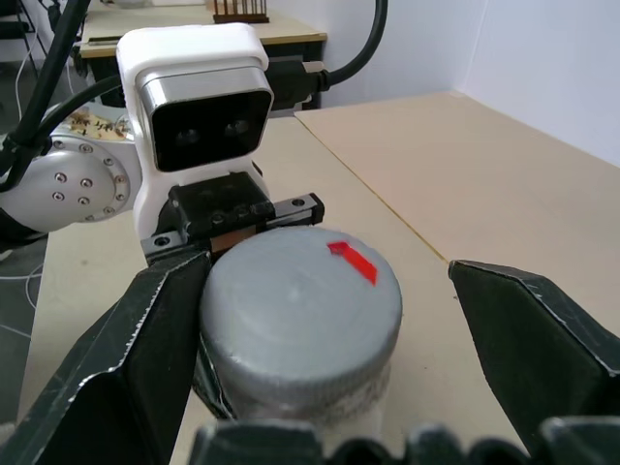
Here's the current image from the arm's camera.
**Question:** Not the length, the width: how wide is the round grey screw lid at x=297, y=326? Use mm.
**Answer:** 45 millimetres

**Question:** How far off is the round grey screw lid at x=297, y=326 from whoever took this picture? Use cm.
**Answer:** 8.1 centimetres

